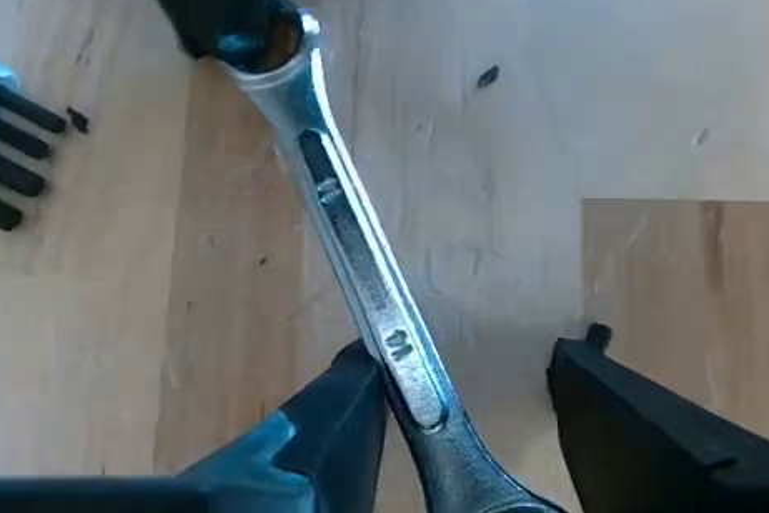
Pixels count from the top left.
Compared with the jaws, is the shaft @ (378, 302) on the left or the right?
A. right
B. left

B

